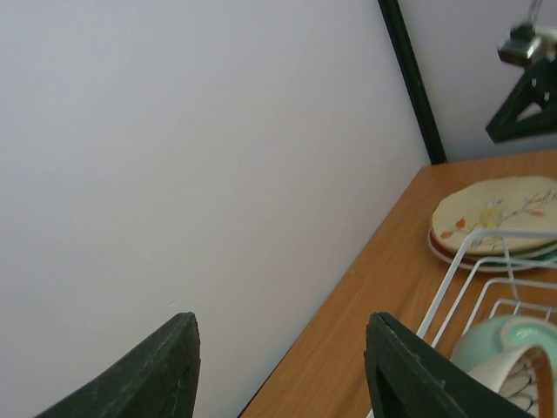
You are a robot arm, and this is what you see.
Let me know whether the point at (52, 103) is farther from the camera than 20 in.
No
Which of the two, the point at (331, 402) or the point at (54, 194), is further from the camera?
The point at (331, 402) is more distant.
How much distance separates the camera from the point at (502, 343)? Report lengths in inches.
That's 11.3 in.
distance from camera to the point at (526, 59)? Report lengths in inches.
About 15.3 in from the camera.
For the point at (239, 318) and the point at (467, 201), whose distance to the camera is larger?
The point at (467, 201), by depth.
